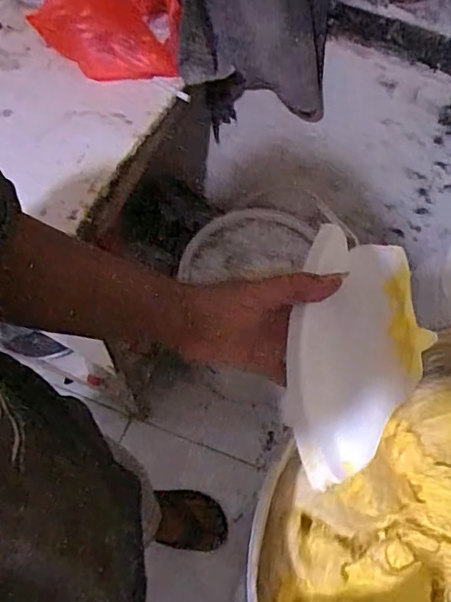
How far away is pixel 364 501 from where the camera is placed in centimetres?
62.9

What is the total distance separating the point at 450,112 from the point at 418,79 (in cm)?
6.6

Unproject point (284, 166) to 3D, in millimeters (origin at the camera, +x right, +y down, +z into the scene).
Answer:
(108, -244, 1038)

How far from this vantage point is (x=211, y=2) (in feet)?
2.587

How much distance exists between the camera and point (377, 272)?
33.6 centimetres

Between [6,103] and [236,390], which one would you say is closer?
[6,103]

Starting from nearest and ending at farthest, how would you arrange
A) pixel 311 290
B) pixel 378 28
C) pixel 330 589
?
pixel 311 290 < pixel 330 589 < pixel 378 28

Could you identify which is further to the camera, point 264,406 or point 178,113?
point 264,406

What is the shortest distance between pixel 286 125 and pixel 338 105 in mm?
110

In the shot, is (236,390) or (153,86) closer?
(153,86)

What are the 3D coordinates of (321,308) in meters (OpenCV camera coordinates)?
(0.061, 0.005, 0.359)

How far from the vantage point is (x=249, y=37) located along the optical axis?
2.663 feet

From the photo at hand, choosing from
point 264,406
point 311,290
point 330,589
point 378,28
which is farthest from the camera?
point 264,406

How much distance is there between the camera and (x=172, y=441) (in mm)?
1277

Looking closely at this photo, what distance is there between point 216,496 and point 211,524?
0.061 meters

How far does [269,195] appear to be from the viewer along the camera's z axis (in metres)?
1.109

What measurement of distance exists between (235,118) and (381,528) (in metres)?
0.698

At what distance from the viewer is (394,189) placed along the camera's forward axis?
97.5cm

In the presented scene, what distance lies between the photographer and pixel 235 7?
78.5cm

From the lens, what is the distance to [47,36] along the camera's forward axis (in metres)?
0.848

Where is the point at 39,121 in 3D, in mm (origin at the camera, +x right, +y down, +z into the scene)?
(-251, -242, 792)

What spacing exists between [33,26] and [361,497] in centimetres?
78.8

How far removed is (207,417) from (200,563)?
0.308 meters
